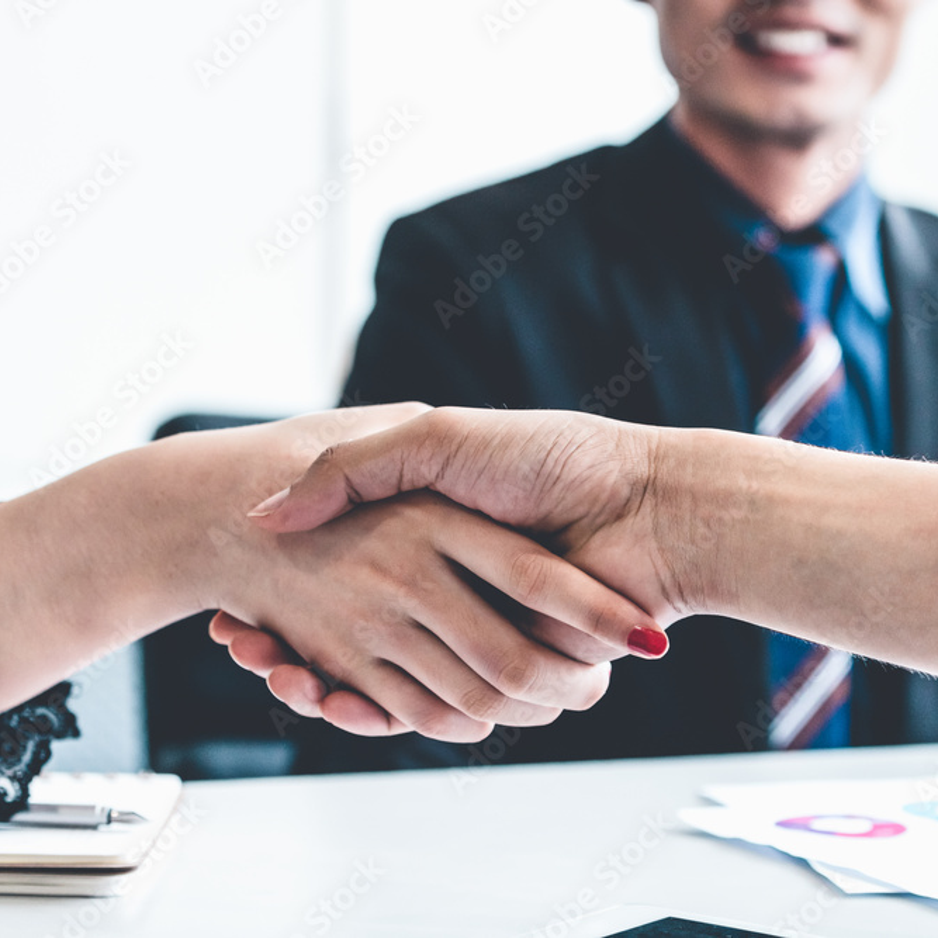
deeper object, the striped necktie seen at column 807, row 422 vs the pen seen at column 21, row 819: the striped necktie
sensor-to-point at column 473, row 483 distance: 62.4 cm
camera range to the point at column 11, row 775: 60.0 cm
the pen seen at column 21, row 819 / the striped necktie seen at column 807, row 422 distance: 61.8 cm
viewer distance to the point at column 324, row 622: 65.0 cm
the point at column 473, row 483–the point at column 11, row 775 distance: 20.1 cm
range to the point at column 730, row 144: 113.8 cm
